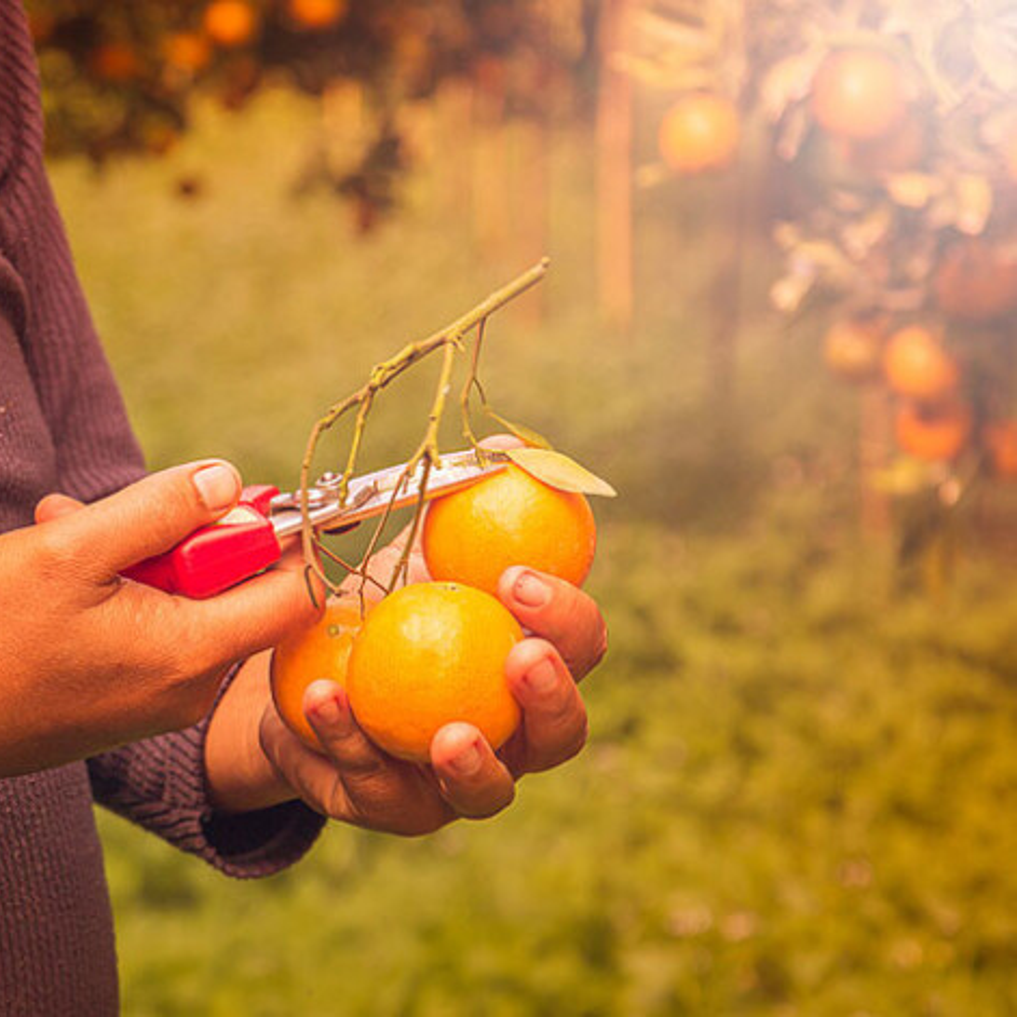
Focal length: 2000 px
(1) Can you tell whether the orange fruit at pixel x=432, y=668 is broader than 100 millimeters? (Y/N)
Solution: N
